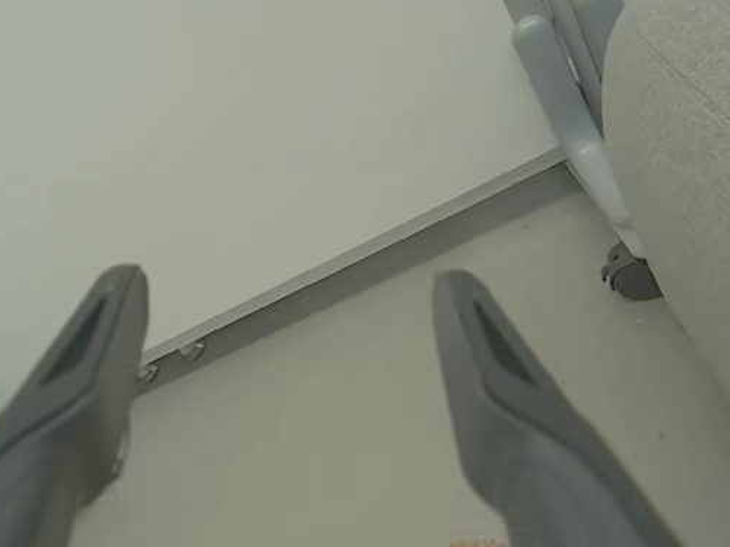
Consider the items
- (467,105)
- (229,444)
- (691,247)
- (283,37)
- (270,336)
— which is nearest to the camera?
(691,247)

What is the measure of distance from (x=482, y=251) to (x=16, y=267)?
0.58 meters

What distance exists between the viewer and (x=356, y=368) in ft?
2.80

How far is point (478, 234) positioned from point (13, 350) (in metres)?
0.64

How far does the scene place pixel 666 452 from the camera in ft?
2.02

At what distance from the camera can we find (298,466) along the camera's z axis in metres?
0.80

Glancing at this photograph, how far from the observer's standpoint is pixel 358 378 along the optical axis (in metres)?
0.84

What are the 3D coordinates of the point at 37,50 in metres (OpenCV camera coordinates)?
(-0.343, -0.235, 0.699)

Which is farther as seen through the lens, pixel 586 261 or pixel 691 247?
pixel 586 261

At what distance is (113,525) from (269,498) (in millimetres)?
238

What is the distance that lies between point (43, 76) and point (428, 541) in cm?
60.2

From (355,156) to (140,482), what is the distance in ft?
1.63

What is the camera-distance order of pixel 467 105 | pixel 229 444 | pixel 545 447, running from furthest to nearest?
1. pixel 229 444
2. pixel 467 105
3. pixel 545 447

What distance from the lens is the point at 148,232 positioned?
0.85 meters

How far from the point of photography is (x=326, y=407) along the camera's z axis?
833 mm

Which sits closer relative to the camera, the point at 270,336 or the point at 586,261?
the point at 586,261

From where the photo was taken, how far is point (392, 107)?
0.79 m

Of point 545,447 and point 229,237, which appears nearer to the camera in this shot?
point 545,447

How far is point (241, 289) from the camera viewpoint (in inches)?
36.14

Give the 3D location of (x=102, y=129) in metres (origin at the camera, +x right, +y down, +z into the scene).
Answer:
(-0.293, -0.161, 0.761)

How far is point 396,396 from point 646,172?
16.39 inches

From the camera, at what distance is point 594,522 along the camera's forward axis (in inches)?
2.94

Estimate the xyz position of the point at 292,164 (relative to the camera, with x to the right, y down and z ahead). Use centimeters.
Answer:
(-8.4, -12.6, 81.3)
